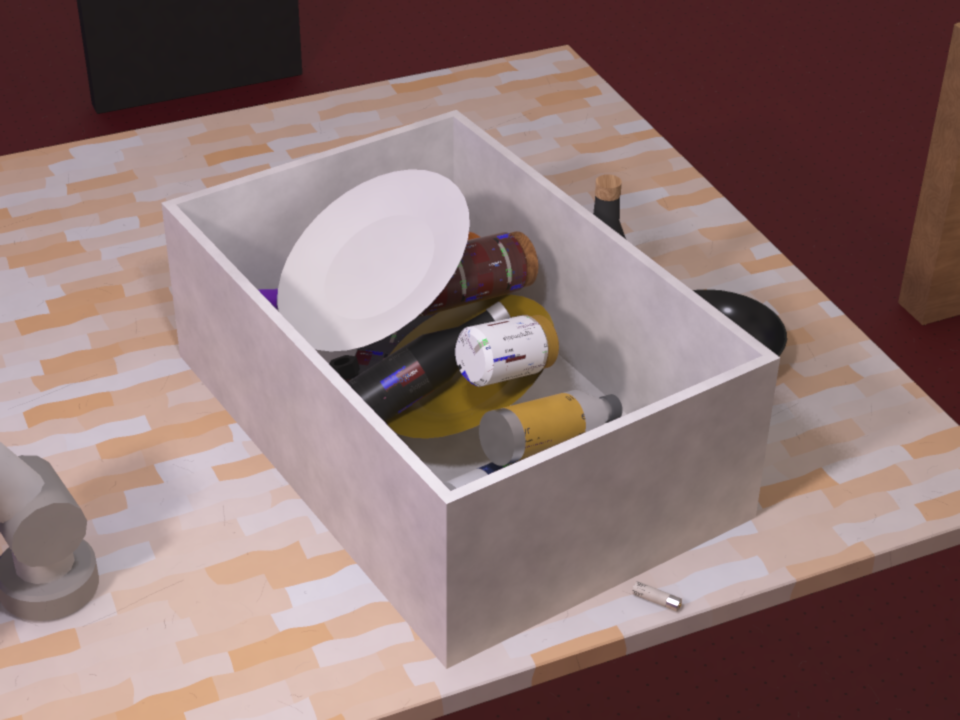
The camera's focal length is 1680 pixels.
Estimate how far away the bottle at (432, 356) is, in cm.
187.0
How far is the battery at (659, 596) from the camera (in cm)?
171.4
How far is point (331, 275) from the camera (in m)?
1.930
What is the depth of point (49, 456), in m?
1.898
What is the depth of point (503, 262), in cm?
191.7
